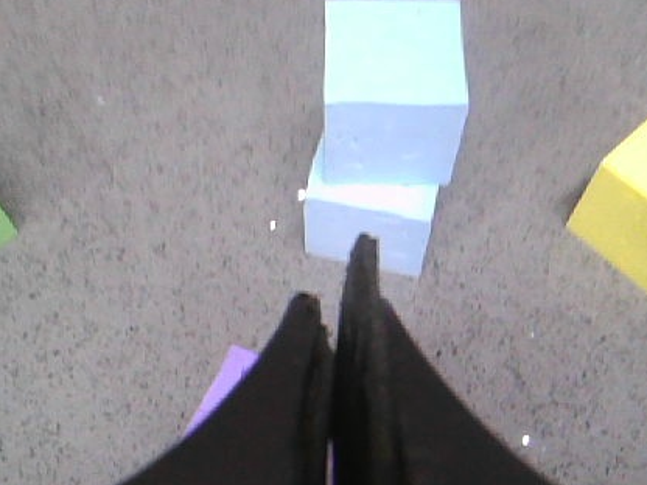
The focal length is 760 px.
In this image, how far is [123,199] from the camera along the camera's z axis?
417 millimetres

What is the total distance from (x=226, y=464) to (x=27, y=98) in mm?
424

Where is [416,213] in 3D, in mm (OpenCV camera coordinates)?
(42, -13, 345)

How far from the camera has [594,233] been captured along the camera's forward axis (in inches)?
15.49

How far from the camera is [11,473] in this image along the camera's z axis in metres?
0.35

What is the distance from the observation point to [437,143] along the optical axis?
0.32m

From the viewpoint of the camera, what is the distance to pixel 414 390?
9.1 centimetres

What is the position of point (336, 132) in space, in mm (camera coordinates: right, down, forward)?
(6, -46, 317)

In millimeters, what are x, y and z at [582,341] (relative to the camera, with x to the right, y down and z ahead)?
(128, 48, 379)

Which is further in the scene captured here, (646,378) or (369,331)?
(646,378)

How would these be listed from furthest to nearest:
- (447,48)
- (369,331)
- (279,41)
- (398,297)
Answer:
(279,41)
(398,297)
(447,48)
(369,331)

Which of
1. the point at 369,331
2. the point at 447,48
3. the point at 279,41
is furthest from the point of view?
the point at 279,41

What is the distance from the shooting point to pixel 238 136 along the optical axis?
43.8 centimetres

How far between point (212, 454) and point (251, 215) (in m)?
0.34

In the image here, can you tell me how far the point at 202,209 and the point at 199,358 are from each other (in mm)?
83

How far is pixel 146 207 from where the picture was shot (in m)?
0.41

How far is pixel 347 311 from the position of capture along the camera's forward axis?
0.409 ft

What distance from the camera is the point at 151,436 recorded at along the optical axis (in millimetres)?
358

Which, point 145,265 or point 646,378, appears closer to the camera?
point 646,378

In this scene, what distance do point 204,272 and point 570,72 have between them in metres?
0.26

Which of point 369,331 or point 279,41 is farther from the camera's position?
point 279,41

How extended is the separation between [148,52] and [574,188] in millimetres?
268

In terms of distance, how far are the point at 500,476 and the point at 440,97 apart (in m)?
0.24
